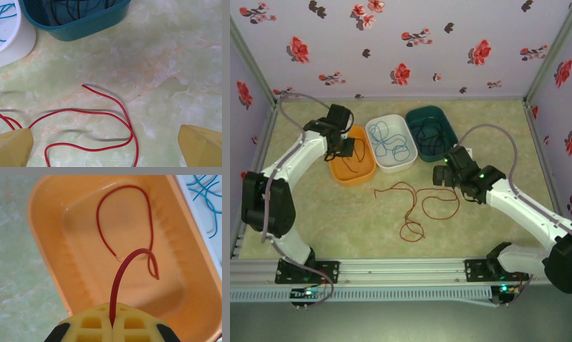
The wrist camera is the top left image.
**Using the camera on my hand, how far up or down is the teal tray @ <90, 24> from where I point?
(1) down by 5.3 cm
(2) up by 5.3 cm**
2

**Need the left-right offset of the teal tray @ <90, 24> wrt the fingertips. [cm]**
left by 1.9 cm

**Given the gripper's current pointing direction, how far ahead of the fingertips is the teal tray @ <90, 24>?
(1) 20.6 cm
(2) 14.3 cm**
2

